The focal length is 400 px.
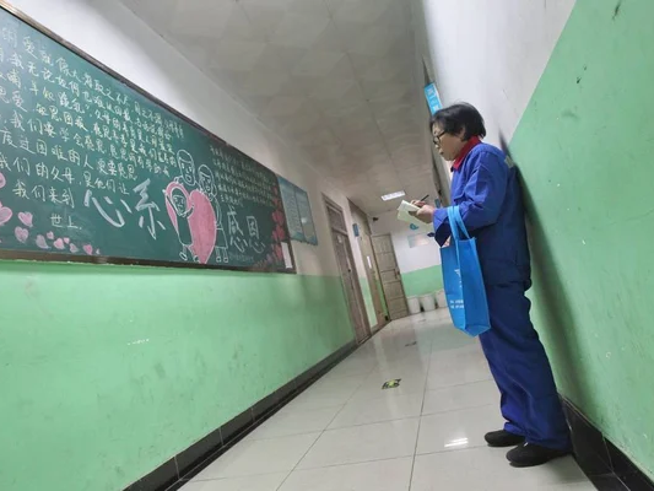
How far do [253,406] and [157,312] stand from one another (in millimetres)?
1012

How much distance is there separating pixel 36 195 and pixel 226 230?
1395mm

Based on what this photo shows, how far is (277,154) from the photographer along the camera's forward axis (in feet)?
15.3

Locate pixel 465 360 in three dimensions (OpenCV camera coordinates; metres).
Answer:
(1.05, 0.87, 3.06)

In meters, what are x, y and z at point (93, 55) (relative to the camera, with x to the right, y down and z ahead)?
(-1.25, -1.01, 2.08)

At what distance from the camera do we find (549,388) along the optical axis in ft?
4.04

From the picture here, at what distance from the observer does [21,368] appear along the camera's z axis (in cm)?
129

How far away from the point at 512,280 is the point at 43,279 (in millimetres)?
1670

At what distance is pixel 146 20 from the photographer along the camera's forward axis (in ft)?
8.78

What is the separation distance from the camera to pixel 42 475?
1.25m

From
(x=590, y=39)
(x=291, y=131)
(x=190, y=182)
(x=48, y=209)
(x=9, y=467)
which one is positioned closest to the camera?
(x=590, y=39)

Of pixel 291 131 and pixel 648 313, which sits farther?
pixel 291 131

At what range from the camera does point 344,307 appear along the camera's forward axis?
5498mm

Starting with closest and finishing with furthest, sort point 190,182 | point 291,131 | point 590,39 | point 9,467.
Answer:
point 590,39, point 9,467, point 190,182, point 291,131

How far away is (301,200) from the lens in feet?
16.1

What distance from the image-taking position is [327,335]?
4.40 meters

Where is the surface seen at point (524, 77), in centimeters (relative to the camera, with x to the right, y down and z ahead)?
(52, -44, 107)

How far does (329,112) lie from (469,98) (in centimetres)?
293

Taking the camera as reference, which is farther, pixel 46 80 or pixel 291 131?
pixel 291 131

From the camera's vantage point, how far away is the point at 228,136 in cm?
349

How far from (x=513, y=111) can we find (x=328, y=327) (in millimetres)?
3592

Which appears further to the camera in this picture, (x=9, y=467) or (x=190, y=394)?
(x=190, y=394)

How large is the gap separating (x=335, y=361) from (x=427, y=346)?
102 cm
